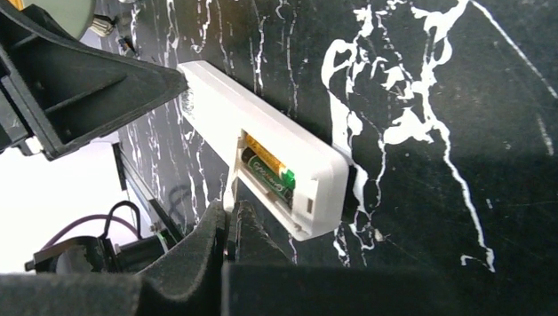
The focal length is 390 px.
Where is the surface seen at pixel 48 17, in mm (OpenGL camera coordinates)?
(-160, 98, -255)

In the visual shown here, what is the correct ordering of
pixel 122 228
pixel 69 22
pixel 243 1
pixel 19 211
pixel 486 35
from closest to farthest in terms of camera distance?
pixel 486 35, pixel 243 1, pixel 69 22, pixel 122 228, pixel 19 211

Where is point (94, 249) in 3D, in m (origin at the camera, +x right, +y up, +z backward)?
(-0.200, -0.100, -0.401)

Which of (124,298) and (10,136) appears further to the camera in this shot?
(10,136)

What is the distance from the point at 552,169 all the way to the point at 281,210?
93 millimetres

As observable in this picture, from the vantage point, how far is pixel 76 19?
0.424 m

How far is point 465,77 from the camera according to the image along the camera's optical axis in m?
0.106

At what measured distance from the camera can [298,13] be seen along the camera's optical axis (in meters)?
0.159

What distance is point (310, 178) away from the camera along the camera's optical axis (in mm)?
142

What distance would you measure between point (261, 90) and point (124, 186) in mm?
616

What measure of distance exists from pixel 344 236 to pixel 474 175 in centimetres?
6.9

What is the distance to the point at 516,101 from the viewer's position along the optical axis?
0.096 meters

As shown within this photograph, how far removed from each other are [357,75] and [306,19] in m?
0.035

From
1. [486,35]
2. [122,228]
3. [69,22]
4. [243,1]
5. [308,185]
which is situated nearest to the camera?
[486,35]

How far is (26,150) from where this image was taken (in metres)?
0.207

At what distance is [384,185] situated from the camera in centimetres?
14.1

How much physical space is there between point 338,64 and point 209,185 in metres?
0.184

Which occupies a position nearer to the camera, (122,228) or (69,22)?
(69,22)

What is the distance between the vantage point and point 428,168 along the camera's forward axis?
12.3cm

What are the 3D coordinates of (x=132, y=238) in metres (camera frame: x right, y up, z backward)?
(-0.208, -0.114, -0.532)

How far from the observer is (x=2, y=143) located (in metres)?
0.221

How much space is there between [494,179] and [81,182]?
0.717 m

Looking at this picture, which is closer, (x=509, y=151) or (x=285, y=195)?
(x=509, y=151)
